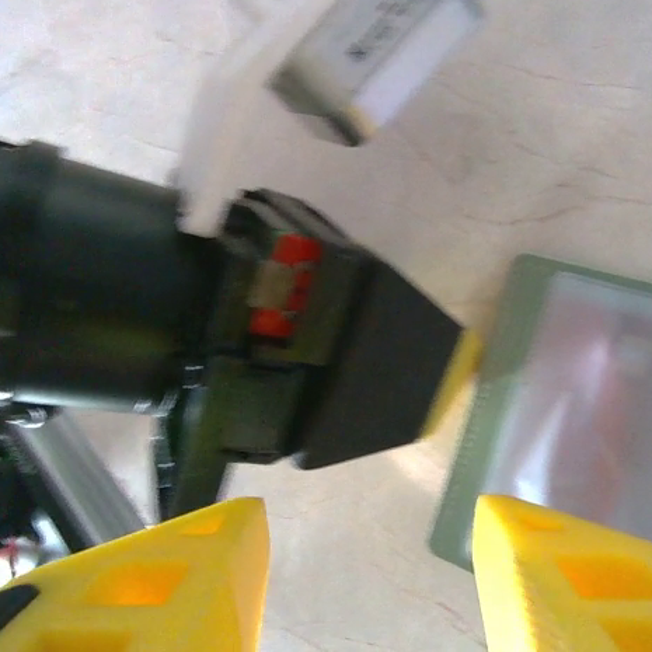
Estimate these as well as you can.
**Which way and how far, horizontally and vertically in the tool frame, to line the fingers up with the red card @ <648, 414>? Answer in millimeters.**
82 mm to the right; 23 mm down.

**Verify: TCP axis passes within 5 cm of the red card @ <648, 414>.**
No.

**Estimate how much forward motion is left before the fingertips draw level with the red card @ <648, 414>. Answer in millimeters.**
About 63 mm.

